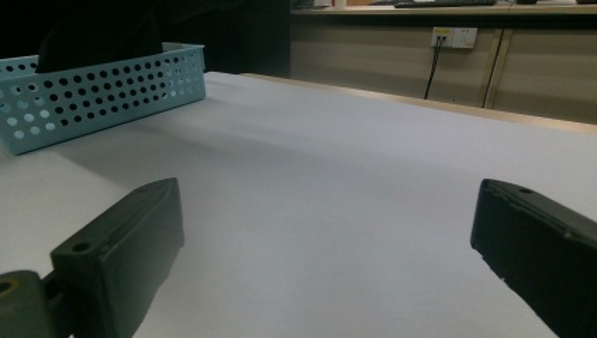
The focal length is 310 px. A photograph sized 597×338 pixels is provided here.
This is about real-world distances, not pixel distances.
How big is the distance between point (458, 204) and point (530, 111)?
4.498 feet

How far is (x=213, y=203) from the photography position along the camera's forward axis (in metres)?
0.26

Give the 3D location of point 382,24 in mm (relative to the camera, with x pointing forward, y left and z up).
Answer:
(1450, -401, 685)

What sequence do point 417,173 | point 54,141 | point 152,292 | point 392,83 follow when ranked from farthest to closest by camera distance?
point 392,83, point 54,141, point 417,173, point 152,292

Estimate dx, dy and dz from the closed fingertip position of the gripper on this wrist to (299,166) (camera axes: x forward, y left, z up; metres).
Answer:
(0.193, 0.008, 0.008)

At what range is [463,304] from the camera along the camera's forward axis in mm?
165

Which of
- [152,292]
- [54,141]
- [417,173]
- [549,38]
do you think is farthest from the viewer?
[549,38]

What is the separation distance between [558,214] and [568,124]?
18.36 inches

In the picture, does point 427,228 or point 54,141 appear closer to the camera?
point 427,228

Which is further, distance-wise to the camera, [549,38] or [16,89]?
[549,38]

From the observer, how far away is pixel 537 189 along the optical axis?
0.25 meters

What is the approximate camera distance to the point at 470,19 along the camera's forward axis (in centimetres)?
122.9

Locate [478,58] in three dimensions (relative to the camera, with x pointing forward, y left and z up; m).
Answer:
(1.296, -0.767, 0.469)

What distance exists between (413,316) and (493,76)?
1.45 meters

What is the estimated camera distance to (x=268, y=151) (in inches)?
13.26

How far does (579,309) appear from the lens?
0.06 m

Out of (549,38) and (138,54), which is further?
(549,38)

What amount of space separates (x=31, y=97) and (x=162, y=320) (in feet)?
1.08

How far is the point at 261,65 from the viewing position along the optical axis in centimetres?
120.8

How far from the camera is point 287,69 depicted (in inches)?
53.69

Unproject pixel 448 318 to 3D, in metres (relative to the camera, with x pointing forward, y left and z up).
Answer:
(0.159, -0.078, -0.079)

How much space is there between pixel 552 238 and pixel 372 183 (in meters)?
0.21

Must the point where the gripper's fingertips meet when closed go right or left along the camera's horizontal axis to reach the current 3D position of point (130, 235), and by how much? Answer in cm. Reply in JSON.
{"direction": "left", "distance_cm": 4.4}

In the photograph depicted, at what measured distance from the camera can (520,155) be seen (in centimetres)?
30.6

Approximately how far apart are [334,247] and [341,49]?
1589 millimetres

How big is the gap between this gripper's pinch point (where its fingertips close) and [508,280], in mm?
61

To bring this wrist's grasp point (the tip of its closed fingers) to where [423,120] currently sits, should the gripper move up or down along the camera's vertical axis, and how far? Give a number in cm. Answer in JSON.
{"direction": "up", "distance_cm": 6.9}
